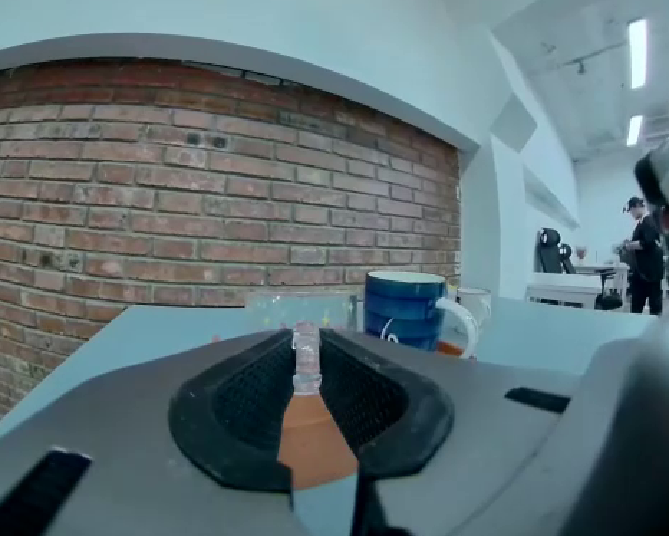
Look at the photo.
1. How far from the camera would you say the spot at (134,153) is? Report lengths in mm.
347 mm
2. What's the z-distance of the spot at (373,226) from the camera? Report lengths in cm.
71.6 cm
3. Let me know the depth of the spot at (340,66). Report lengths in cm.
44.9 cm
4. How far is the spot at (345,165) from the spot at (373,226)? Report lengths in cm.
22.0 cm
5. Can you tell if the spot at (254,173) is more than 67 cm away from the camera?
No
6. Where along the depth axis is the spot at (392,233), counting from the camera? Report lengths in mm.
759 mm
